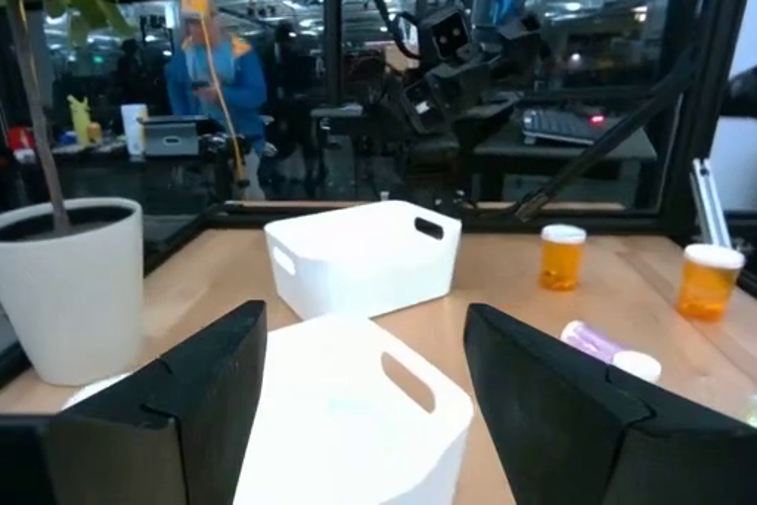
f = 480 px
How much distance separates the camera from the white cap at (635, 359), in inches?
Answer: 12.3in
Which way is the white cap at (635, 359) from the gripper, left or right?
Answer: Right
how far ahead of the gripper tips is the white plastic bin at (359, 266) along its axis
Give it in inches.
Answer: 13.0in
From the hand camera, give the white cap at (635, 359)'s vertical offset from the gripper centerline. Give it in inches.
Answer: Down 4.8in
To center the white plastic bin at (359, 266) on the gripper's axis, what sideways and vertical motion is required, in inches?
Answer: Right 0.8in and down 4.8in
